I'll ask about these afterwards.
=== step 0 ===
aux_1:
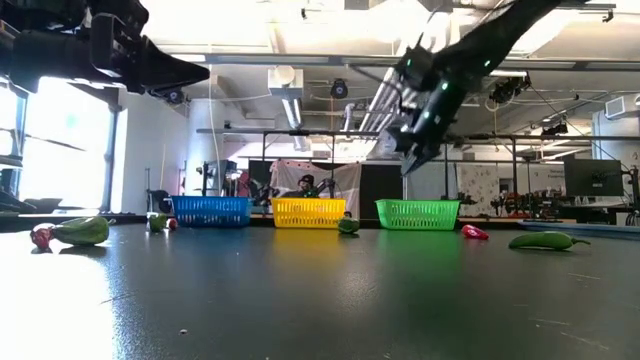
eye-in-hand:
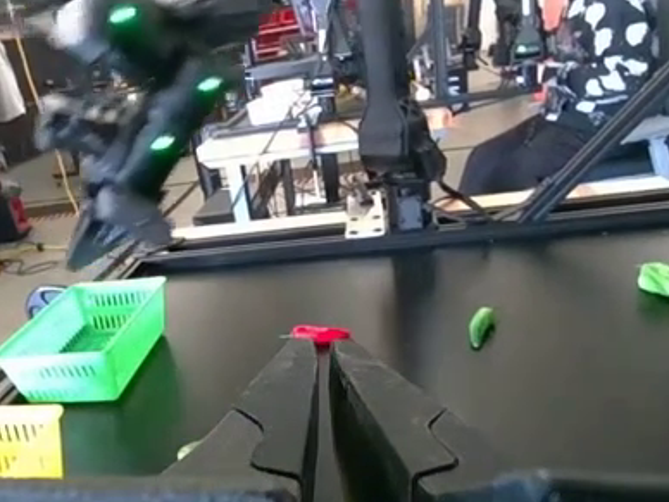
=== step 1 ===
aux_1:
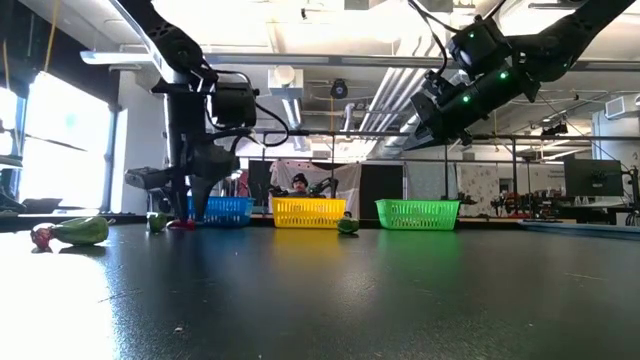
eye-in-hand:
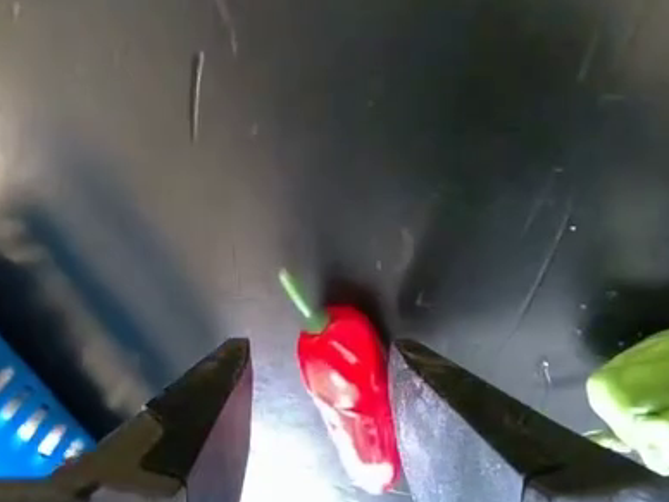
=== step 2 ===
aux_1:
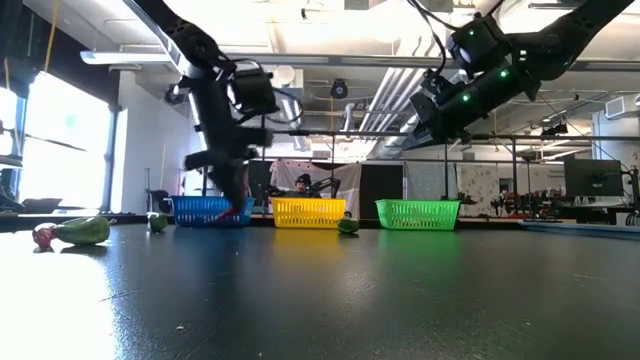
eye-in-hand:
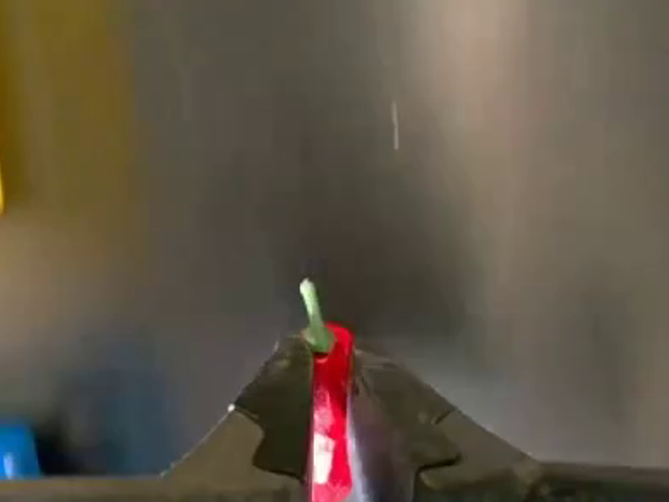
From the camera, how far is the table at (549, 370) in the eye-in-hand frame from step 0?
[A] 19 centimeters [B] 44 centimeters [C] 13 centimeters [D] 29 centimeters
B

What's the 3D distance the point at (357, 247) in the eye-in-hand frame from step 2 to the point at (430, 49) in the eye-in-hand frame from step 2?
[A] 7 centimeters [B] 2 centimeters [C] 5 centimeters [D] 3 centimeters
C

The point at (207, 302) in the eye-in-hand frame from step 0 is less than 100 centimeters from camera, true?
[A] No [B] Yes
B

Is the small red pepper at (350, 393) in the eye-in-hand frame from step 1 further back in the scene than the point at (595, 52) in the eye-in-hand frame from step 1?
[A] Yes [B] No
A

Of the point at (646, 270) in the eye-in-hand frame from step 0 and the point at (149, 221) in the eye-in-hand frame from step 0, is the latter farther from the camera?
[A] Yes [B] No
B

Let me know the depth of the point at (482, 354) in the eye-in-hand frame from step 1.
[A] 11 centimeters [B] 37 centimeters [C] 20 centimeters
A

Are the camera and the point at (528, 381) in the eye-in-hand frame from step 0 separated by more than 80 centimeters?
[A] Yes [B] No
B

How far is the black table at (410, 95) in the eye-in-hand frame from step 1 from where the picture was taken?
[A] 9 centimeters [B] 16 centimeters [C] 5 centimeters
A

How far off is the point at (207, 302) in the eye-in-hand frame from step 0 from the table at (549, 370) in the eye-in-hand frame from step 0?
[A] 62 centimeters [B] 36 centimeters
B

